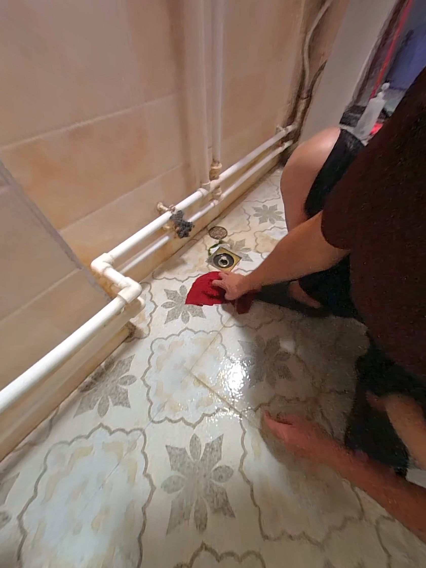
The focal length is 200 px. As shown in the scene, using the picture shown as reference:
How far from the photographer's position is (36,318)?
1.104 feet

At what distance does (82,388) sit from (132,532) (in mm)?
295

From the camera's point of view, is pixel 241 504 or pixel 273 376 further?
pixel 273 376

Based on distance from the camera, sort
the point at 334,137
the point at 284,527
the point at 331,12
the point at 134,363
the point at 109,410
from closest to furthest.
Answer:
the point at 334,137 < the point at 284,527 < the point at 109,410 < the point at 134,363 < the point at 331,12

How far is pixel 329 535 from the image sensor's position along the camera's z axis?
1.219ft

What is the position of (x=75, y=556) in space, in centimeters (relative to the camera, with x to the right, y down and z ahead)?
(-24.1, 47.6, 35.3)

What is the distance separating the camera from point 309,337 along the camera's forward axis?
0.560 m

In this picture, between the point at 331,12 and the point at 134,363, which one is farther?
the point at 331,12

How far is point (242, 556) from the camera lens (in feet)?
1.171

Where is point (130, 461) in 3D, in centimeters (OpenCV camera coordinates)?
(-17.5, 37.8, 42.8)

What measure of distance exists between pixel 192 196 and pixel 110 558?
0.809 metres

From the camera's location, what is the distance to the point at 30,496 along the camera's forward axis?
0.391m

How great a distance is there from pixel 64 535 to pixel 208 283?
61.9cm

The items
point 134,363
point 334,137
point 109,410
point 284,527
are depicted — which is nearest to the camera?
point 334,137

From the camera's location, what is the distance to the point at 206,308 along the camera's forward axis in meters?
0.652

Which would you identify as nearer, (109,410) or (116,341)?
(109,410)

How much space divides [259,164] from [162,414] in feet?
3.210

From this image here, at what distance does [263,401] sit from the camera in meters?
0.495

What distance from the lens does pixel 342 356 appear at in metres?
0.503

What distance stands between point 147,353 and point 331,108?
5.355 ft

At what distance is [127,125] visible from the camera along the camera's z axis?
41.3 cm

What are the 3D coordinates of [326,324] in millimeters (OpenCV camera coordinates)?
(313, 111, 556)

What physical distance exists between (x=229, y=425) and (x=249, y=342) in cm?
20.7
